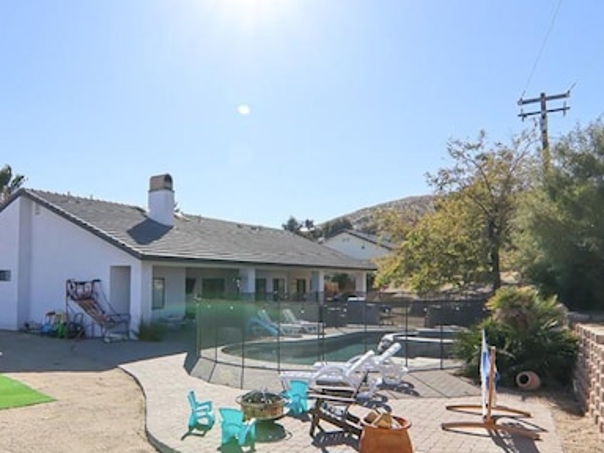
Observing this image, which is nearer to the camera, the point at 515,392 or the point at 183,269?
the point at 515,392

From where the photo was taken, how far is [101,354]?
13.0 metres

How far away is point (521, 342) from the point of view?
10607 millimetres

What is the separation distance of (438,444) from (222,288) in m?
17.0

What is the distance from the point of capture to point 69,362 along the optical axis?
475 inches

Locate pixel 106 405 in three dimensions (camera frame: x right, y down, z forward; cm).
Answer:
(-338, 309, 824)

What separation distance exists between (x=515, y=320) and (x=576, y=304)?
425 centimetres

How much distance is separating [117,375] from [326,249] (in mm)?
22905

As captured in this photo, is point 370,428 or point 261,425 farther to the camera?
point 261,425

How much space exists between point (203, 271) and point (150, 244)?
162 inches

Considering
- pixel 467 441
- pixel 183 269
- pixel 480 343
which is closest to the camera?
pixel 467 441

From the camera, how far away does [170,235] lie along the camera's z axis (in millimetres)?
19914

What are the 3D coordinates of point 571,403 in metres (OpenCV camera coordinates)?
(4.51, 3.03, 9.17)

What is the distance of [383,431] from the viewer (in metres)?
5.24

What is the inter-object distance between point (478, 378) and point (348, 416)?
4.81m

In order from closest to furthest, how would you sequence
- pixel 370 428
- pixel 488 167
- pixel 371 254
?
pixel 370 428 < pixel 488 167 < pixel 371 254

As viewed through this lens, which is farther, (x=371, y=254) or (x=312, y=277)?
(x=371, y=254)

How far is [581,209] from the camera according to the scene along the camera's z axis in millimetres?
13886

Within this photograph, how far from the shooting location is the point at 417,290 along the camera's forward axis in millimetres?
27068

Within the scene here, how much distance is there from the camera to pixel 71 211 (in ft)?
58.7

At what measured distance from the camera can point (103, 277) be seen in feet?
55.0

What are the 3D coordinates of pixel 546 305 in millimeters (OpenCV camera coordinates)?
(4937, 1661, 11106)

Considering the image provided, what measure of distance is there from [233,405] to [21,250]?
560 inches
